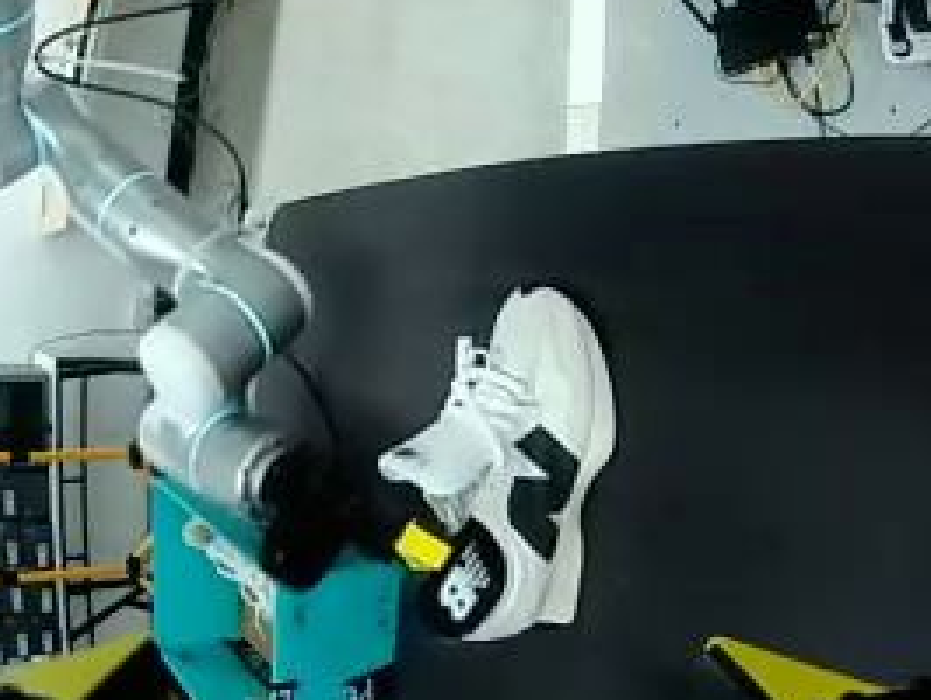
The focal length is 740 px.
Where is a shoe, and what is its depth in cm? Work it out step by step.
Pixel: (519, 442)
Edges: (454, 635), (534, 287)
Span in pixels = √((534 − 454)² + (635 − 287)²) = 357 px
Physical span ≈ 28.4 cm
Distance = focal length × physical span / span in pixels = 740 × 28.4 / 357 = 58.9 cm
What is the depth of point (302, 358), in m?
0.974
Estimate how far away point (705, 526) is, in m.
0.506
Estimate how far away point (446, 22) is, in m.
1.913
